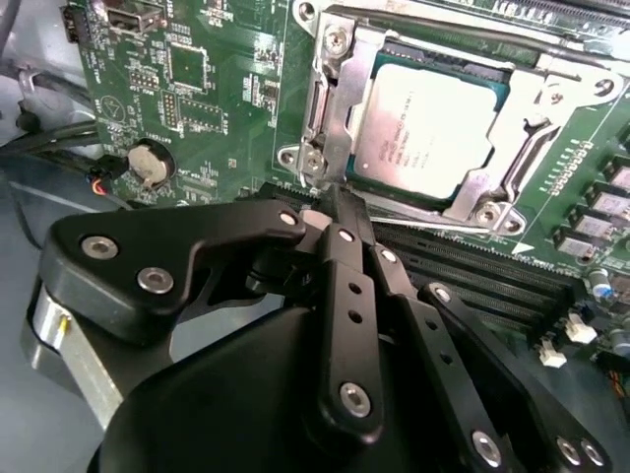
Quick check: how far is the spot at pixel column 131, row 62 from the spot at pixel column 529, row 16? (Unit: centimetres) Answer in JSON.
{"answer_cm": 14.6}
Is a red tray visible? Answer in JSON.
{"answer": false}
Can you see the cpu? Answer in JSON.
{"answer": true}
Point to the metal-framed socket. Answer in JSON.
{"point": [335, 107]}
